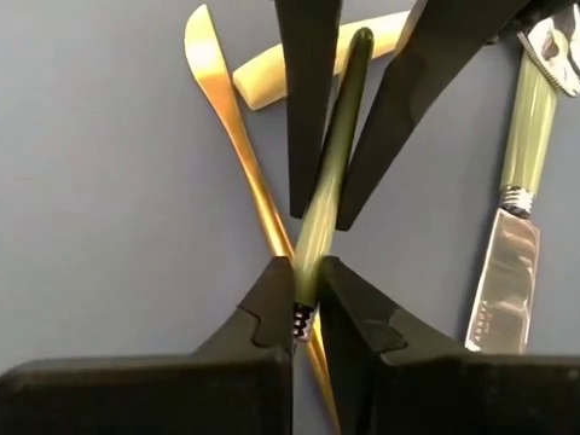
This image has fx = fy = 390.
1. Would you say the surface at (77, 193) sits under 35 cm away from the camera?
Yes.
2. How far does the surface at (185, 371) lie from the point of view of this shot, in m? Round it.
0.03
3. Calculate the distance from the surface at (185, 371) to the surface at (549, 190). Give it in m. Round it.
0.18
